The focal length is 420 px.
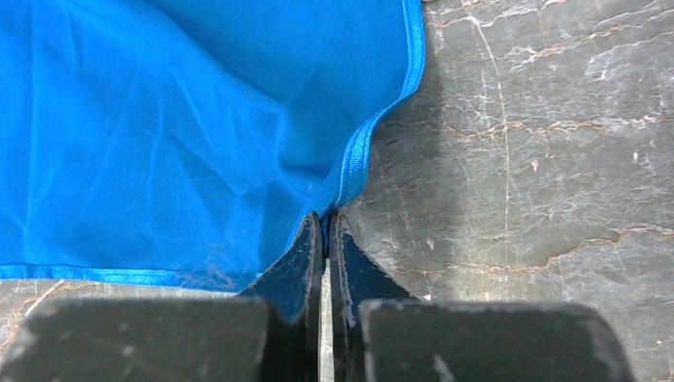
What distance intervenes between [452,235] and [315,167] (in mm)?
72

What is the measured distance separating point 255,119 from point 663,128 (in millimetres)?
184

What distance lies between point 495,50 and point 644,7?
63mm

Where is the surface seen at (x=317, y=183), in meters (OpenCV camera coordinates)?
(-0.009, -0.004, 0.204)

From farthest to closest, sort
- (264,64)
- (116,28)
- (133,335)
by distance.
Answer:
(116,28)
(264,64)
(133,335)

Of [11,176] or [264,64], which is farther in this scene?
[11,176]

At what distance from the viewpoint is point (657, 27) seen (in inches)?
6.91

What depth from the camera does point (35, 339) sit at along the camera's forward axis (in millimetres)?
33

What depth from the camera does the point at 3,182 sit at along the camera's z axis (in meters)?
0.251

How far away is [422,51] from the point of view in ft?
0.646

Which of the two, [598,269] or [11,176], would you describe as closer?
[598,269]

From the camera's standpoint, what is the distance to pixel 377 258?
0.648 feet

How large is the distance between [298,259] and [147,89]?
0.594 ft

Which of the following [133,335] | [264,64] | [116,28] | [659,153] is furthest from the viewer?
[116,28]

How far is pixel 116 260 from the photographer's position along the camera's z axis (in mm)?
233

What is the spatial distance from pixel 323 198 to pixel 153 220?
0.101 m

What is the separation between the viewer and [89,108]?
0.242 m

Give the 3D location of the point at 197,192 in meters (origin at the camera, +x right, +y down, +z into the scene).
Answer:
(-0.075, 0.001, 0.224)

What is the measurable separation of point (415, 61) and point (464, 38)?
2.5 cm

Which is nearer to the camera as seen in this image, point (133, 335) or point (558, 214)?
point (133, 335)

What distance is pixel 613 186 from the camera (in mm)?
176

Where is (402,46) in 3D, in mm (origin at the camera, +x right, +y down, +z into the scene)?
(32, -70, 201)

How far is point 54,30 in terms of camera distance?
250mm
